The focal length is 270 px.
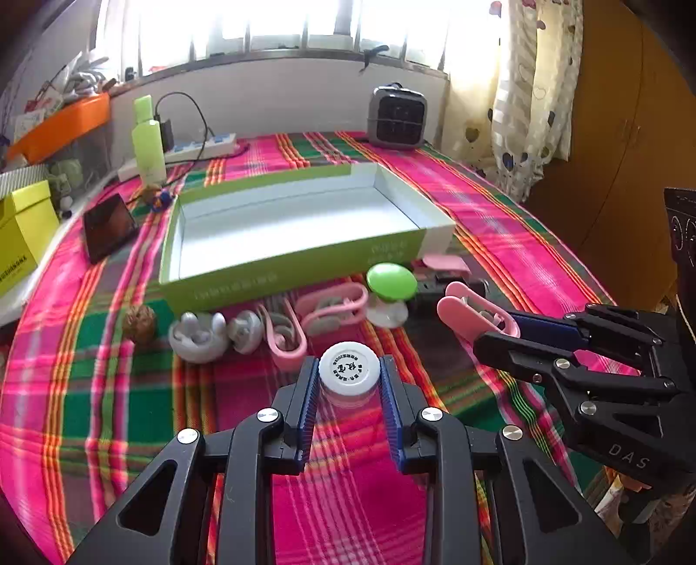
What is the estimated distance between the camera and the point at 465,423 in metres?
0.135

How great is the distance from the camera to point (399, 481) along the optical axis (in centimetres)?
11.2

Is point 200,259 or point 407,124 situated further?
point 407,124

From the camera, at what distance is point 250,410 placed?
0.436 feet

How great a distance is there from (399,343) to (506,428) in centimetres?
10.9

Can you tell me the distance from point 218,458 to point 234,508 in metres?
0.024

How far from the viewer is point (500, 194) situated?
1.289 feet

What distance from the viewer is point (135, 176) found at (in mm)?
359

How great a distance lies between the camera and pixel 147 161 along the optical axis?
28.5 cm

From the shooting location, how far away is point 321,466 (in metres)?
0.116

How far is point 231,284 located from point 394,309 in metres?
0.114

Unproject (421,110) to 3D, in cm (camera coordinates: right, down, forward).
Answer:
(14.4, -36.5, 42.1)

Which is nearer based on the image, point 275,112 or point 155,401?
point 155,401

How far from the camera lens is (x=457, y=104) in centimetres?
59.7

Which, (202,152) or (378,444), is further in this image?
(202,152)

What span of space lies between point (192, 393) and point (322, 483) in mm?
90

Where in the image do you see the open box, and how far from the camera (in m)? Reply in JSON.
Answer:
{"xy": [279, 270], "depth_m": 0.177}

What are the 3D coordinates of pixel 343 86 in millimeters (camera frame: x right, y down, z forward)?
(-11, -540, 538)
